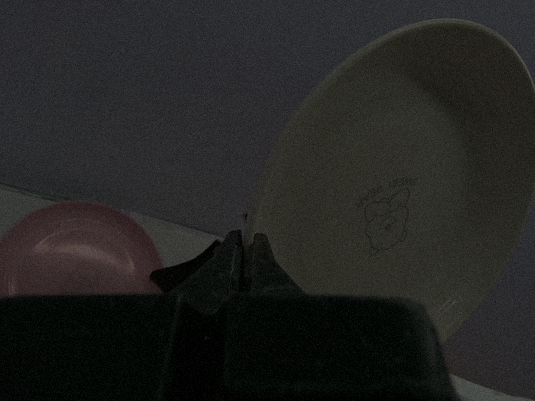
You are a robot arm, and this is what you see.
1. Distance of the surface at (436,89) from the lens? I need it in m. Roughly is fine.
approx. 0.17 m
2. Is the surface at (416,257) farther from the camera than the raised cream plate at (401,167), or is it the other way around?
the surface at (416,257)
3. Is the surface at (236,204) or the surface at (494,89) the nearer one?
the surface at (494,89)
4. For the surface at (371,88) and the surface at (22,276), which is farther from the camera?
the surface at (22,276)
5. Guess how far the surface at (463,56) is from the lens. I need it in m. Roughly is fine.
approx. 0.15 m
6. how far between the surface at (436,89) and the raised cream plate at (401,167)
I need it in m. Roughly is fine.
approx. 0.04 m
